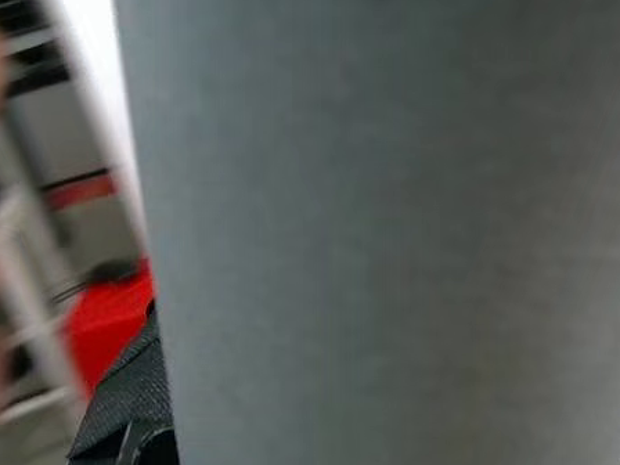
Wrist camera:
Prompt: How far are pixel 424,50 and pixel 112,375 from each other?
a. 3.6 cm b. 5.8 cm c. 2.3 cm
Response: b. 5.8 cm

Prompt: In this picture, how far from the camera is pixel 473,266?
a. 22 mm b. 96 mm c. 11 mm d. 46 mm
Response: d. 46 mm

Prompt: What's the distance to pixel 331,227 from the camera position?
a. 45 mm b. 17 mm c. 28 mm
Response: a. 45 mm

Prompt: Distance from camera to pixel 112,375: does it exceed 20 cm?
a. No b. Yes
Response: a. No

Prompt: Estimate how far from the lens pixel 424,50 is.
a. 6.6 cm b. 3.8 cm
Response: b. 3.8 cm

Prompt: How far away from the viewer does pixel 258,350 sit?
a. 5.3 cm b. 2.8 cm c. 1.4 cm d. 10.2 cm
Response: a. 5.3 cm

